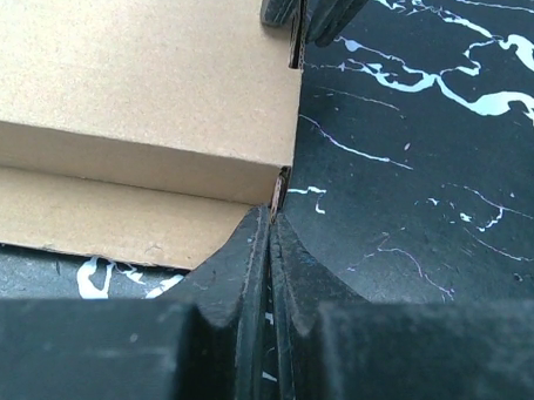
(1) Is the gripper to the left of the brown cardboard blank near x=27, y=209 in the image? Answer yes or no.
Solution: No
